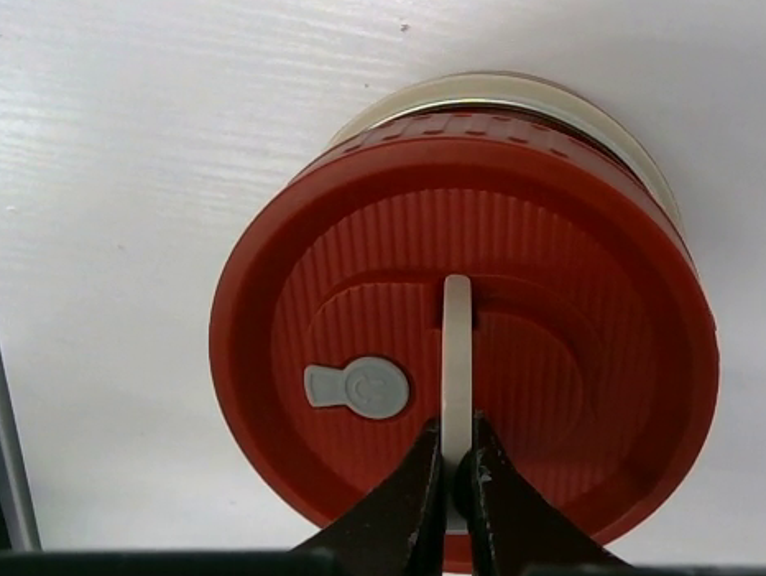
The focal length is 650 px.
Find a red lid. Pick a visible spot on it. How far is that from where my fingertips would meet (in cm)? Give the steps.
Where the fingertips would meet: at (455, 434), depth: about 14.9 cm
Red lid: at (594, 341), depth: about 14.0 cm
Ahead = object depth - fingertip depth = 14.0 - 14.9 = -0.9 cm
Right of the fingertips: about 3.0 cm
Down from the fingertips: about -2.1 cm
Total distance = sqrt(ahead^2 + right^2 + down^2) = sqrt((-0.9)^2 + 3.0^2 + (-2.1)^2) = 3.8 cm
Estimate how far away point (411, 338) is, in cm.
14.0
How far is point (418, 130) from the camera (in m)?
0.126
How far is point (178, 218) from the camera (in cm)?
23.2
